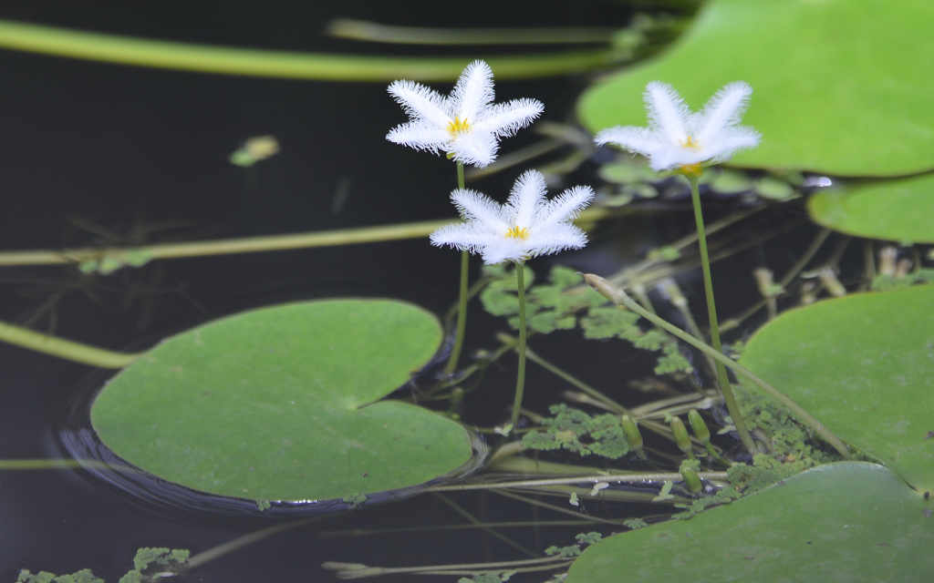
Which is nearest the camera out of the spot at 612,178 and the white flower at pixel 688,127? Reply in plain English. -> Closer: the white flower at pixel 688,127
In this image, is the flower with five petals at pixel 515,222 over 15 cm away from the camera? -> nope
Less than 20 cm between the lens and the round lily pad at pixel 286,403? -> yep
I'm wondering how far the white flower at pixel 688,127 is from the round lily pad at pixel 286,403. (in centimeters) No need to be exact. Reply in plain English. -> They're about 6 cm apart.
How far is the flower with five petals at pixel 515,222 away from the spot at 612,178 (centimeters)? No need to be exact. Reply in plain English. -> Around 8 cm, point to point.
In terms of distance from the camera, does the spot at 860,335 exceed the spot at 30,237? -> nope
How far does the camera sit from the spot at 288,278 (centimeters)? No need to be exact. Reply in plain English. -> Around 17 cm.
